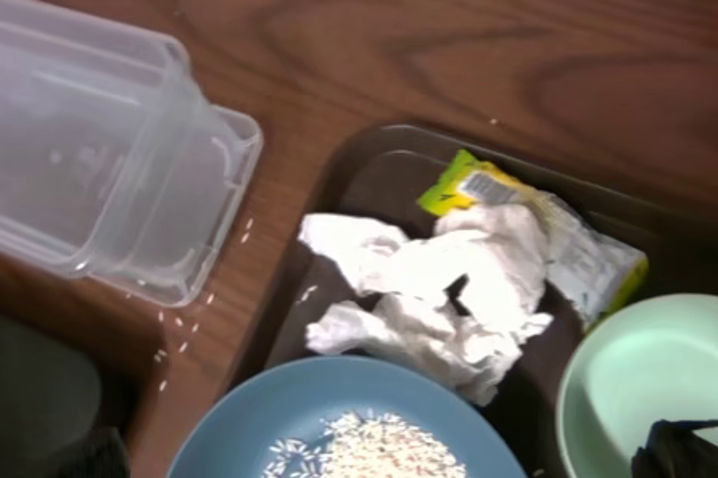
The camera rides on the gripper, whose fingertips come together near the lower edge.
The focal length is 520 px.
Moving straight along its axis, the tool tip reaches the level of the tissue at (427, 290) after 0.18m.
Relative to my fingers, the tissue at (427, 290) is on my right.
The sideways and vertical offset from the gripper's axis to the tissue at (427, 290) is 0.03m to the right and 0.05m down.
